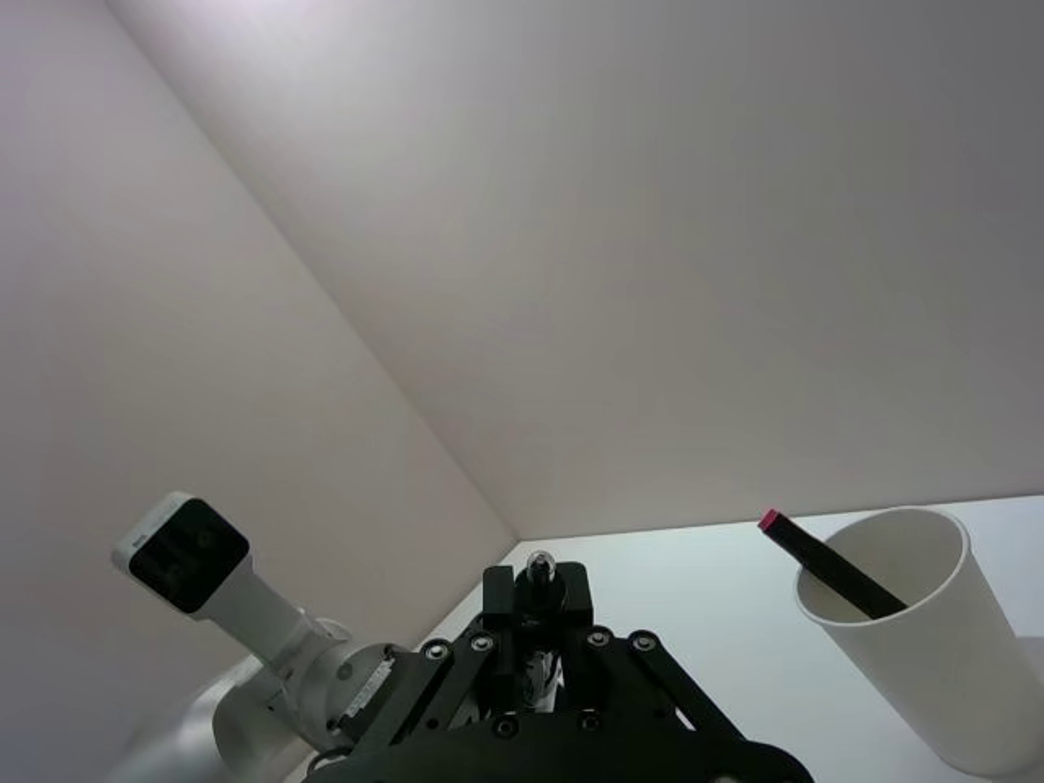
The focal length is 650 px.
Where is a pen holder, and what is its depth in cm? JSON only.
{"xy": [943, 659], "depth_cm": 28.8}
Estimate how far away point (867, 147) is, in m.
0.401
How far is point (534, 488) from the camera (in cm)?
91.8
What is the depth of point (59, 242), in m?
0.753
